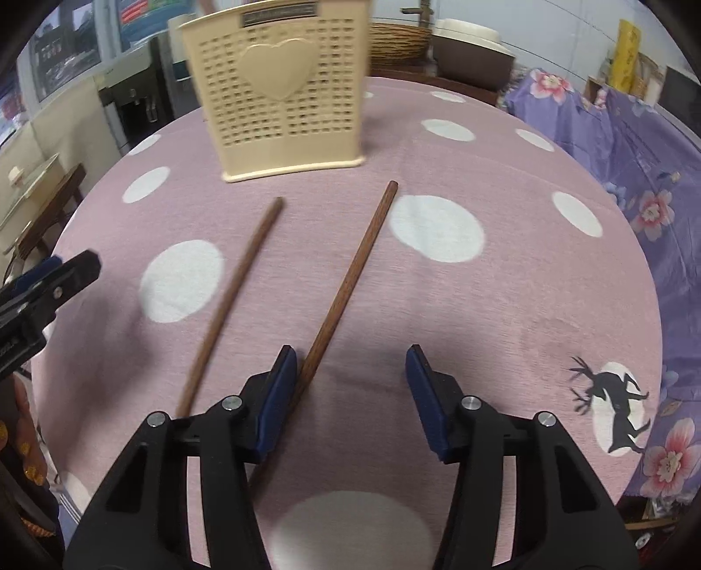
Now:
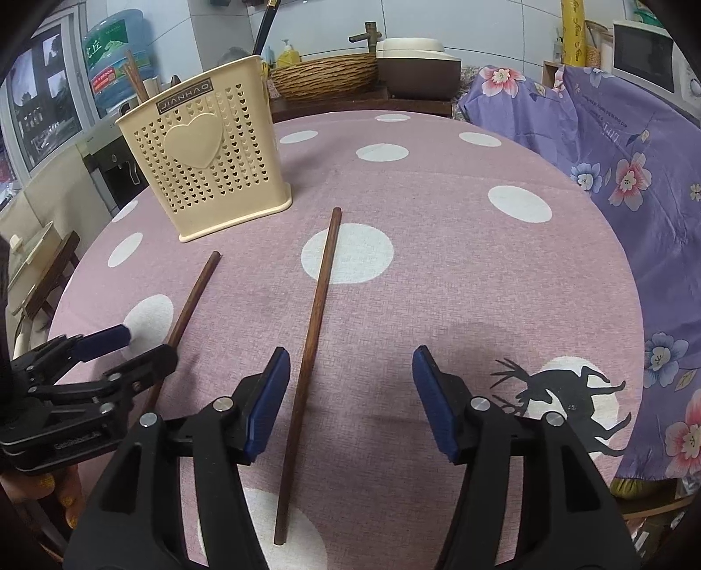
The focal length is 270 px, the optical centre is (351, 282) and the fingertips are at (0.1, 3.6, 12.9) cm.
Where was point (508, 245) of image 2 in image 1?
[575, 252]
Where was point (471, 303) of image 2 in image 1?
[552, 301]
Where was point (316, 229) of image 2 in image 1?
[401, 194]
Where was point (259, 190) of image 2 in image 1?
[336, 139]
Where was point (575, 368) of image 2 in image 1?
[620, 374]
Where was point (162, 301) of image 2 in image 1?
[204, 248]
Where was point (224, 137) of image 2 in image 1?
[314, 70]
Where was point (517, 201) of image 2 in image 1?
[576, 212]
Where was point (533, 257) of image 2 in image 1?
[593, 268]
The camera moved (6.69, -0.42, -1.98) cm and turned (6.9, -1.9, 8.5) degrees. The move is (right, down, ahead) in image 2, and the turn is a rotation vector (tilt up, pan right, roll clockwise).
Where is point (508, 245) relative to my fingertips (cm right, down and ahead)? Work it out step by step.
In image 1: (575, 252)
Lens distortion: too large to triangulate
Depth by eye: about 18.7 cm
Right of the camera: about 12.5 cm
Down from the camera: about -2.9 cm
From the fingertips = (right, down, depth) - fingertips = (12.5, -2.9, 18.7) - (0.1, 3.6, 12.9) = (12.4, -6.5, 5.8) cm
Would closing now pinch that exact spot? no
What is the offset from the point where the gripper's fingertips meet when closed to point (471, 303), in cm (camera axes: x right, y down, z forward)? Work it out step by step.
In image 1: (552, 301)
Lens distortion: too large to triangulate
Depth by eye: about 15.7 cm
Right of the camera: about 7.5 cm
Down from the camera: about 1.3 cm
From the fingertips = (right, down, depth) - fingertips = (7.5, 1.3, 15.7) - (0.1, 3.6, 12.9) = (7.4, -2.3, 2.8) cm
Would closing now pinch that exact spot? no
